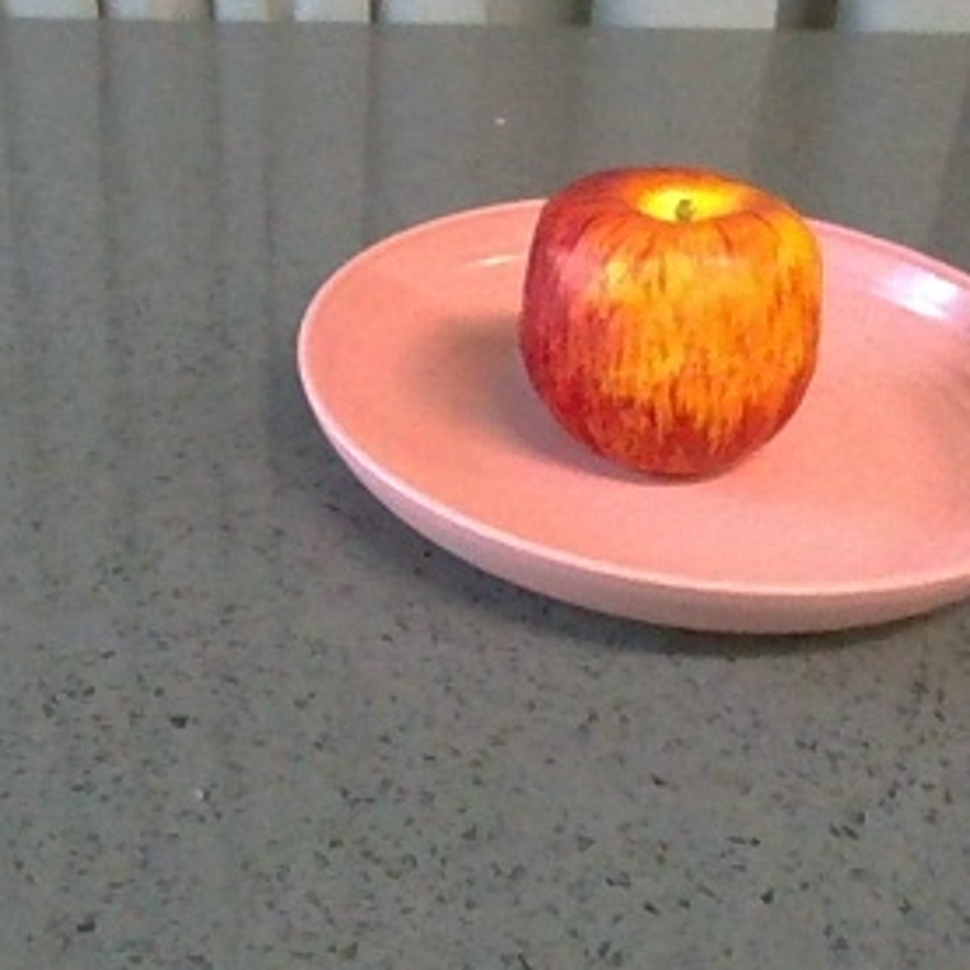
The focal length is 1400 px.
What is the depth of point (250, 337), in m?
0.41
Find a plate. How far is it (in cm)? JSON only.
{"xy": [936, 502], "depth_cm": 32.9}
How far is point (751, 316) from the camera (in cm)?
30.3
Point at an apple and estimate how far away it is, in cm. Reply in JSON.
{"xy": [674, 320], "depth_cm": 30.0}
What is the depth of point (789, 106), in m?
0.61
